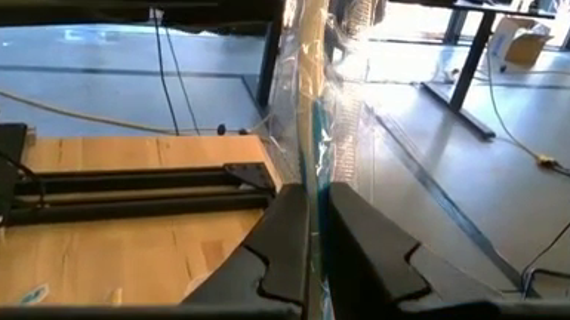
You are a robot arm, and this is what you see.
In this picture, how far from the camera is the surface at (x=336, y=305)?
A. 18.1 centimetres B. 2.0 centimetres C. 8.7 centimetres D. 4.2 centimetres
C.
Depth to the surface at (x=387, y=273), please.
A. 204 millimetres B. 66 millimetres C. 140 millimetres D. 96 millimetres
B.
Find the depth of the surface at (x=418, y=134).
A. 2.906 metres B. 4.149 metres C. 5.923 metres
A.
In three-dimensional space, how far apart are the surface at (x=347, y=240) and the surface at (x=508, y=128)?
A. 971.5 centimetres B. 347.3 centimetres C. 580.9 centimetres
B.
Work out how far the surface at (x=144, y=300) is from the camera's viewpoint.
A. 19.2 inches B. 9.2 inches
A.
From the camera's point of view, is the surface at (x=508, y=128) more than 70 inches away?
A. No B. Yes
B.
